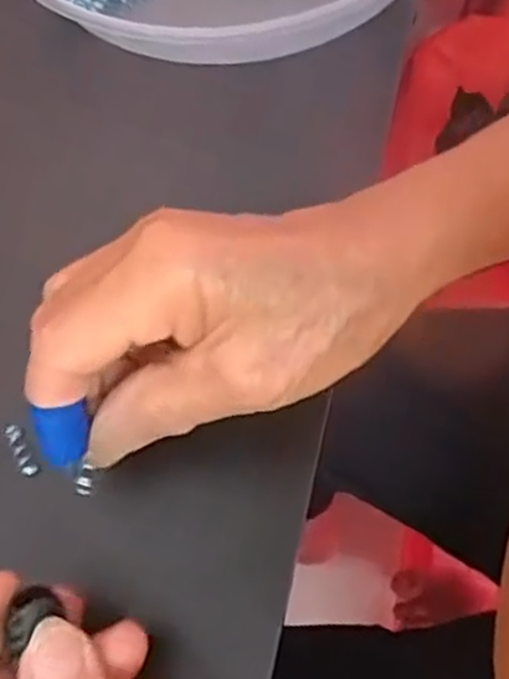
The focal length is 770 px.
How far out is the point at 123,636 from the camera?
241 mm

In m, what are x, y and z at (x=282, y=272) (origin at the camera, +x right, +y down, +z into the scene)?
(0.008, -0.020, 0.217)

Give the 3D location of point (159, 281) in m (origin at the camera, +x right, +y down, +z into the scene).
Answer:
(-0.026, -0.017, 0.213)

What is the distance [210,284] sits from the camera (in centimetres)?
21.1

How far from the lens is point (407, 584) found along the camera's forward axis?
828 millimetres

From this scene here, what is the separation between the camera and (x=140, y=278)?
21.2 cm

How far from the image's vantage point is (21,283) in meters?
0.383

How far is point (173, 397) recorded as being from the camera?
0.233 metres

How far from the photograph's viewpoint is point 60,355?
0.719 ft

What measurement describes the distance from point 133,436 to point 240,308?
6.4 centimetres

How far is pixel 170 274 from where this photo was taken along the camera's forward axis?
0.695 feet

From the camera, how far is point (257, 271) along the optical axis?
0.704ft

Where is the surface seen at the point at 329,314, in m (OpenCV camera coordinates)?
(0.021, -0.008, 0.221)
